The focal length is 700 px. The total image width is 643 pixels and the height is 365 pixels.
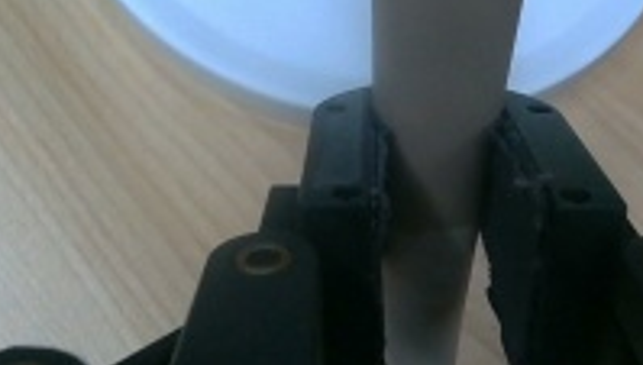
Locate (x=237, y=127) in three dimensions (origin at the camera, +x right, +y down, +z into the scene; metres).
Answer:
(-0.024, -0.016, 0.207)

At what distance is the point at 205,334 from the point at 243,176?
5.55 inches

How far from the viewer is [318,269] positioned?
0.072 m

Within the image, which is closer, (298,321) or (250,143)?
(298,321)

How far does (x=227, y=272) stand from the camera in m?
0.071

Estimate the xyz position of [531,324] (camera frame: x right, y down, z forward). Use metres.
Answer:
(0.024, 0.016, 0.080)

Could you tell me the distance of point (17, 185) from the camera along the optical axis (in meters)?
0.199

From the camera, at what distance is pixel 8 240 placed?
0.194 metres

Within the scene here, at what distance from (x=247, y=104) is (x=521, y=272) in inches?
5.47

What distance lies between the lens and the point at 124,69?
0.210 metres

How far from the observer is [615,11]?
21.4cm

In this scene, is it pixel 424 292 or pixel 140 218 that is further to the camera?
pixel 140 218

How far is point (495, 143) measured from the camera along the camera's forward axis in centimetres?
9.1

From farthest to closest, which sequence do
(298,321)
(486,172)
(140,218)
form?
(140,218) > (486,172) > (298,321)

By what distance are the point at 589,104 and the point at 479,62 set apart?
5.92 inches

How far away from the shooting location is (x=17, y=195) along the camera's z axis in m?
0.198

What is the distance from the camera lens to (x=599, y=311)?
78mm

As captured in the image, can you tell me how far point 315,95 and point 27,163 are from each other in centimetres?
8.2

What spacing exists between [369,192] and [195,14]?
0.469 feet

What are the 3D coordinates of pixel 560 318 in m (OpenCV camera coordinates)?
(0.027, 0.015, 0.079)

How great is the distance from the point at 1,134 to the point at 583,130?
0.562ft

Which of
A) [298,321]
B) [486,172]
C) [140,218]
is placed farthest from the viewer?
[140,218]

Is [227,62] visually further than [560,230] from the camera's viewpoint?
Yes
